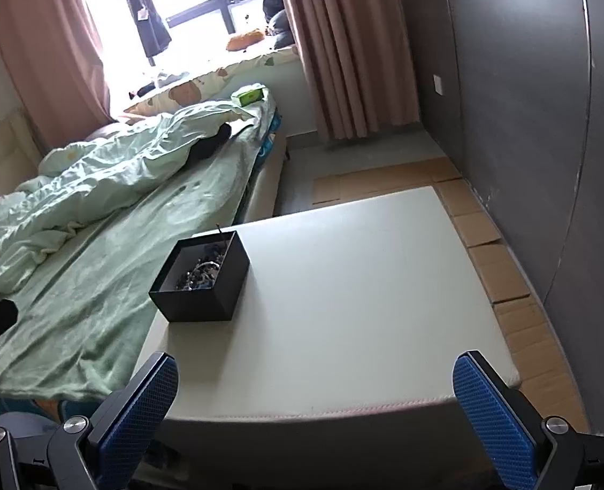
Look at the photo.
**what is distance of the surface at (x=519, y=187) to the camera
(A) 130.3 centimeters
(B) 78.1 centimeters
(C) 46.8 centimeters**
(B) 78.1 centimeters

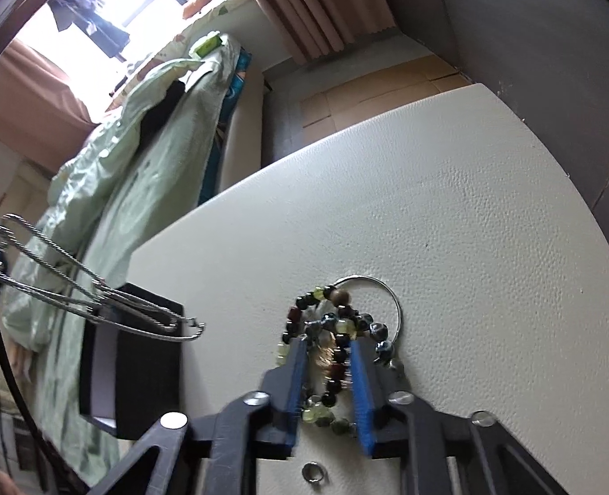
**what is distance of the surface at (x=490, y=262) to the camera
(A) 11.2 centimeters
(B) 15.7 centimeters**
(A) 11.2 centimeters

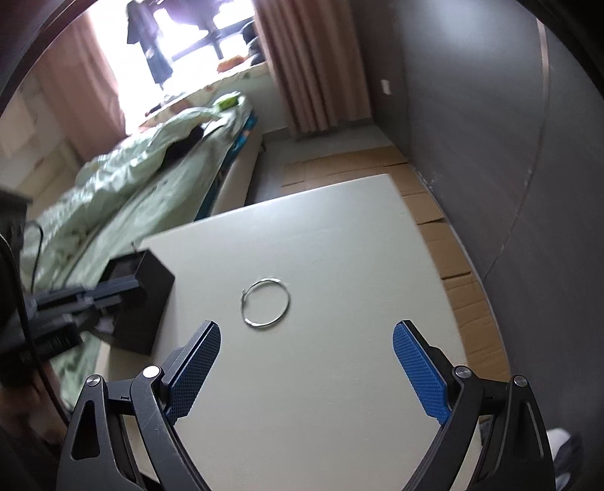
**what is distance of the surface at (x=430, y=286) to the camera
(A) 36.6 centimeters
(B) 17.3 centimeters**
(B) 17.3 centimeters

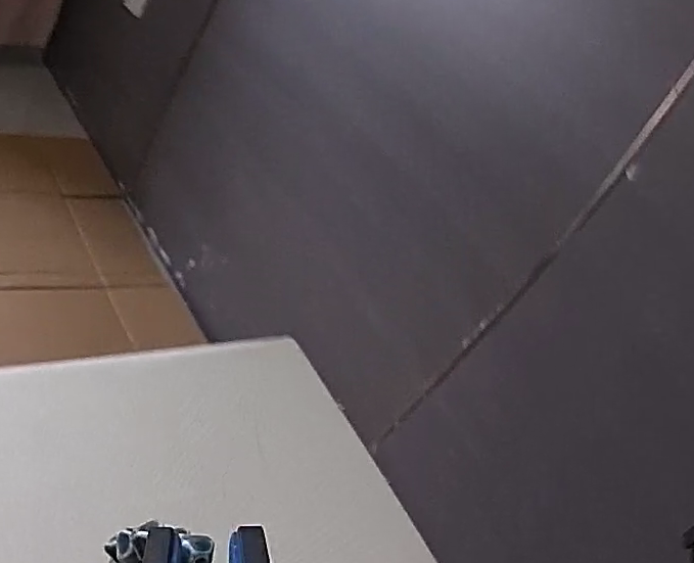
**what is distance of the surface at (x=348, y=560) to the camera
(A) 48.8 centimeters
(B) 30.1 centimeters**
(B) 30.1 centimeters

